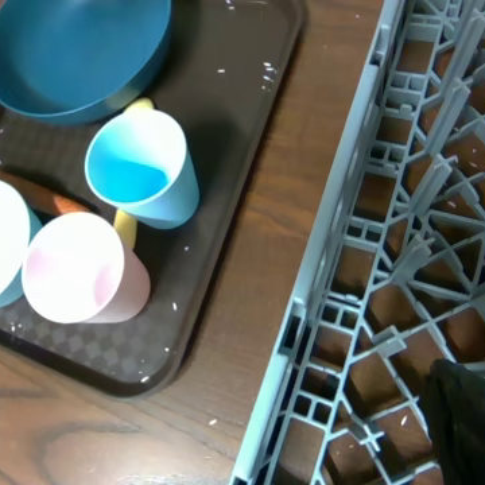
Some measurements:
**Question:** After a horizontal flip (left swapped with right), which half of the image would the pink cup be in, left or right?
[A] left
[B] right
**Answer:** [B]

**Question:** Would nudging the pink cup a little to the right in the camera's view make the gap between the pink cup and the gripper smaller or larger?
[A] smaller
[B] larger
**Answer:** [A]

